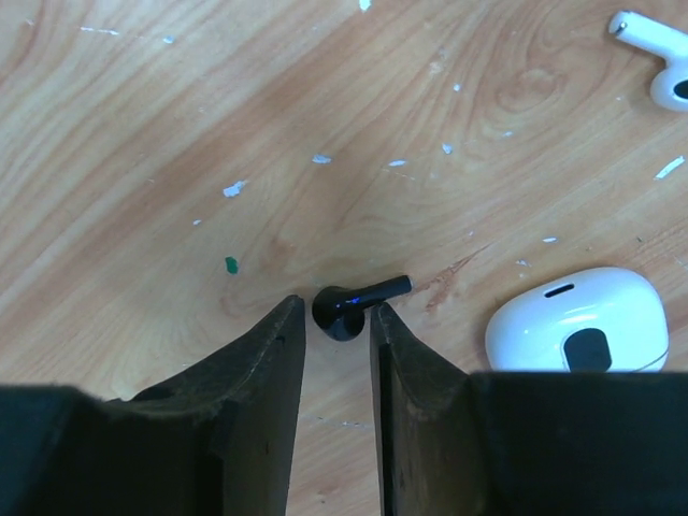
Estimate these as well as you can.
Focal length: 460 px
the black earbud at (355, 304) behind the white earbud at (679, 68) (depth)	3.7 centimetres
the spot at (541, 187) behind the spot at (562, 436) (depth)	10.2 centimetres
the white case at (578, 320) behind the spot at (231, 398) (depth)	5.7 centimetres
the spot at (237, 275) behind the spot at (313, 131) (depth)	2.2 centimetres
the spot at (84, 246) behind the spot at (571, 52) (depth)	2.6 centimetres
line length the white earbud at (679, 68) to the white case at (578, 320)	6.9 centimetres
the spot at (237, 275) / the black earbud at (355, 304) distance	3.8 centimetres
